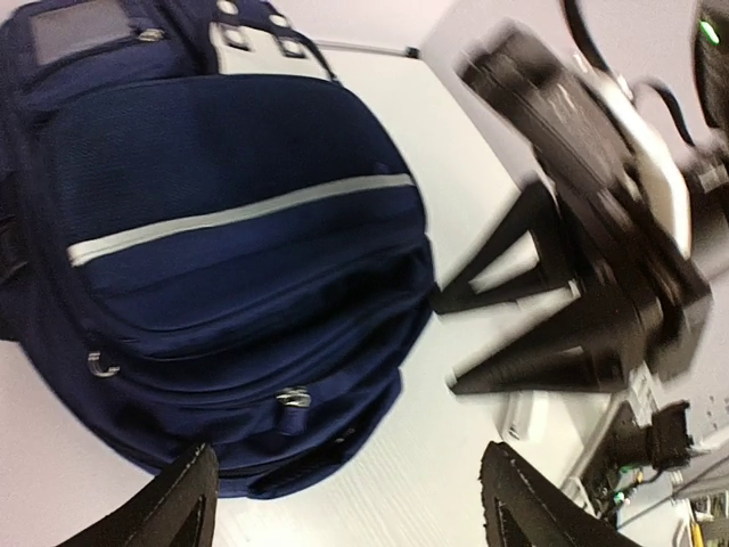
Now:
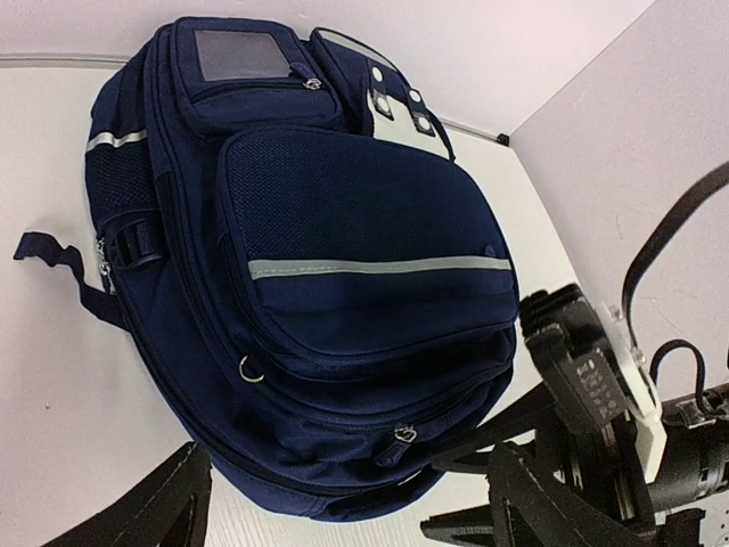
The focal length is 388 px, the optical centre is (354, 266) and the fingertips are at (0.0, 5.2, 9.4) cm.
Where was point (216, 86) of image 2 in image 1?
[48, 67]
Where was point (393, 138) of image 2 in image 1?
[250, 69]
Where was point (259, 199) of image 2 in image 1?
[81, 177]
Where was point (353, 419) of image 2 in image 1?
[229, 394]
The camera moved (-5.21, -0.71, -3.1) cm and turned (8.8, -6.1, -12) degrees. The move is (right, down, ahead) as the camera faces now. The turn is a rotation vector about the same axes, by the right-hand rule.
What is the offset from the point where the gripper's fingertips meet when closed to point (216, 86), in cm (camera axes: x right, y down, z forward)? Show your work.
Same point in image 1: (48, 67)
Lens distortion: too large to triangulate
Depth by eye: about 24.6 cm
Right of the camera: about -9.9 cm
Down from the camera: about -12.9 cm
Offset = (right, down, depth) - fingertips = (-9.9, -12.9, 24.6) - (0.0, 5.2, 9.4) = (-9.9, -18.1, 15.2) cm
Between the fingers? no
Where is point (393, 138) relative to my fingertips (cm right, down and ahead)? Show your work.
Same point in image 1: (250, 69)
Lens distortion: too large to triangulate
Depth by eye: about 29.1 cm
Right of the camera: about 3.0 cm
Down from the camera: about -10.0 cm
Offset = (right, down, depth) - fingertips = (3.0, -10.0, 29.1) - (0.0, 5.2, 9.4) = (3.0, -15.2, 19.7) cm
Between the fingers? no
